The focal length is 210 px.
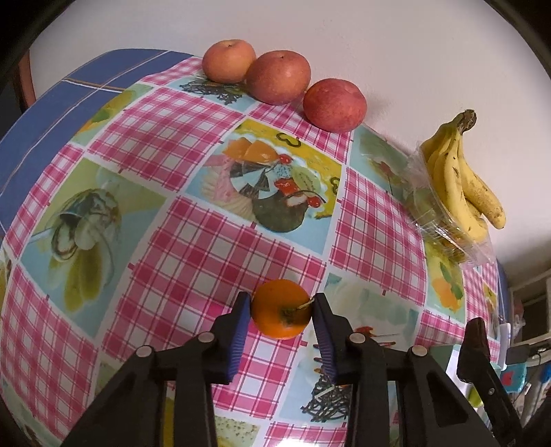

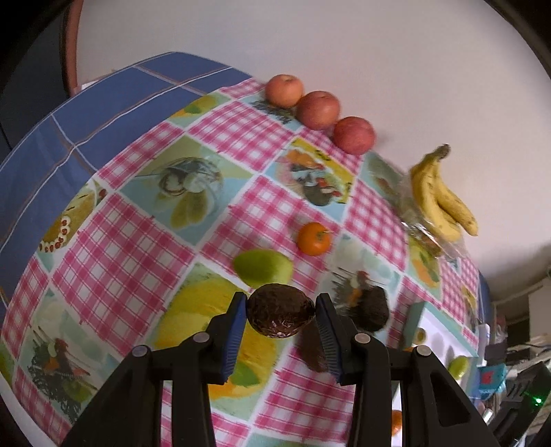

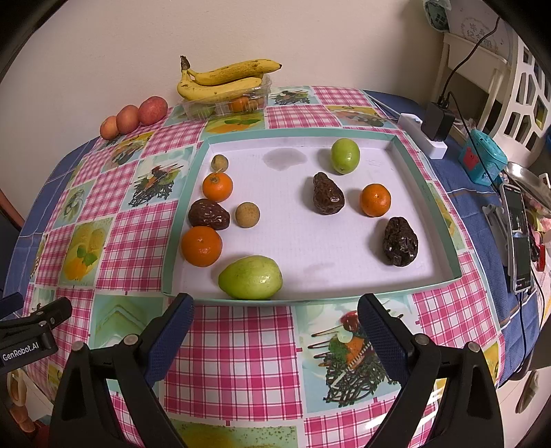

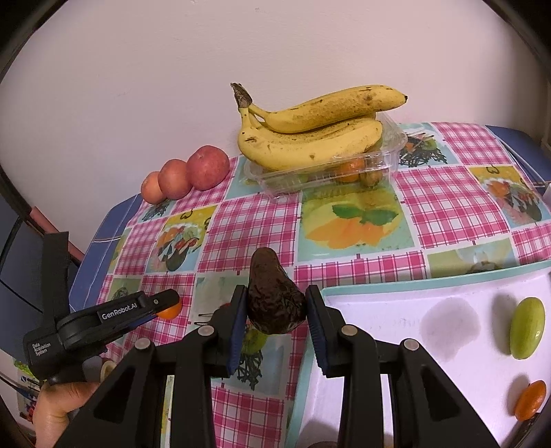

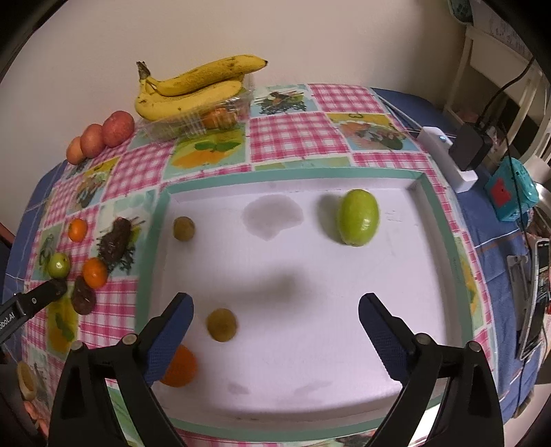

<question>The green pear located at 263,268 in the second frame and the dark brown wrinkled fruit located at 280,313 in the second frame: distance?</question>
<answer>I'd say 0.073 metres.</answer>
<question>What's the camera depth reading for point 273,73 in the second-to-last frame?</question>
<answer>Point 273,73 in the second-to-last frame sits about 0.259 metres away.</answer>
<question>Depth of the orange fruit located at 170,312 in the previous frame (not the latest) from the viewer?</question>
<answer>Its depth is about 0.208 metres.</answer>
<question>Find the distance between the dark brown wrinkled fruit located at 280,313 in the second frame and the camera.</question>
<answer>The camera is 0.103 metres from the dark brown wrinkled fruit located at 280,313 in the second frame.</answer>
